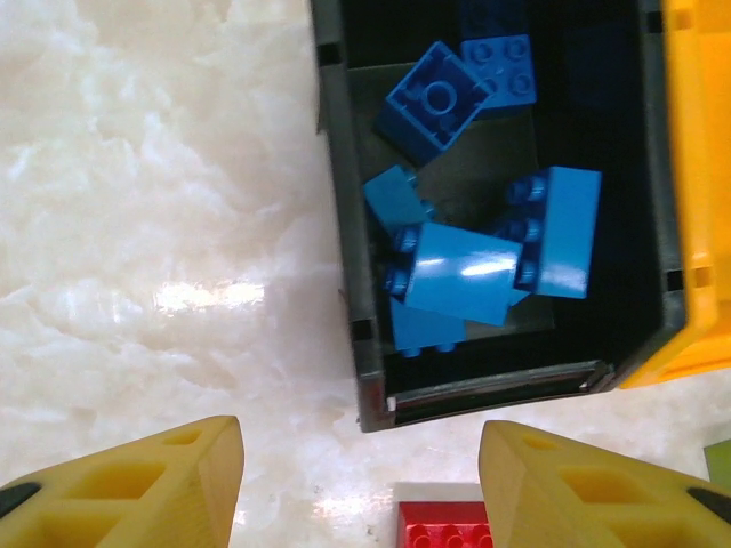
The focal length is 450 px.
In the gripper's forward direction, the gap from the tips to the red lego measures 7.6 cm.
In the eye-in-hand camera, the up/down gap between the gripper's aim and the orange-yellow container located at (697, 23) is 8.3 cm up.
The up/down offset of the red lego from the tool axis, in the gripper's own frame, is 13.5 cm down.
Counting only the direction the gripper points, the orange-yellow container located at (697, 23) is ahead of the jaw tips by 10.7 cm.
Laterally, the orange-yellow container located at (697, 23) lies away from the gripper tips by 11.4 cm right.
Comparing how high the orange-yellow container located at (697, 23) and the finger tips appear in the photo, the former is higher.
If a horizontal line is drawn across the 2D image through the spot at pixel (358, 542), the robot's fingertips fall above it.
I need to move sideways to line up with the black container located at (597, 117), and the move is 9.4 cm right.
